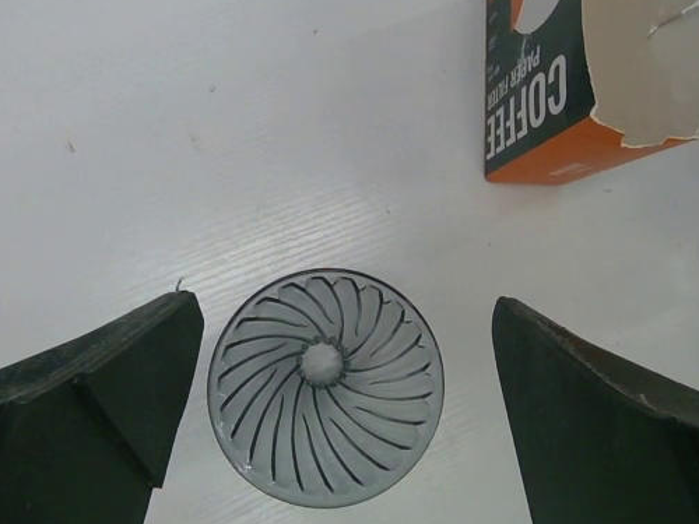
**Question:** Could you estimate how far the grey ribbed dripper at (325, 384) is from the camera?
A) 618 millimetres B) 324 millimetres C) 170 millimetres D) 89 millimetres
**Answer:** B

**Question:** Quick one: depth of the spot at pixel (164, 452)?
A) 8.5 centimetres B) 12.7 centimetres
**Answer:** B

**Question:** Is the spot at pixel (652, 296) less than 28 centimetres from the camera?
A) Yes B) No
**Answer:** B

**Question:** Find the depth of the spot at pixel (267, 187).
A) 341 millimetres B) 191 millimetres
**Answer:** A

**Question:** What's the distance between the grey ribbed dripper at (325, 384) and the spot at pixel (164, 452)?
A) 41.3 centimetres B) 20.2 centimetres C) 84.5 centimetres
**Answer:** B

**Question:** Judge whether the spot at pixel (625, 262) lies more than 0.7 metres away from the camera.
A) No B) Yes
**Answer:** A

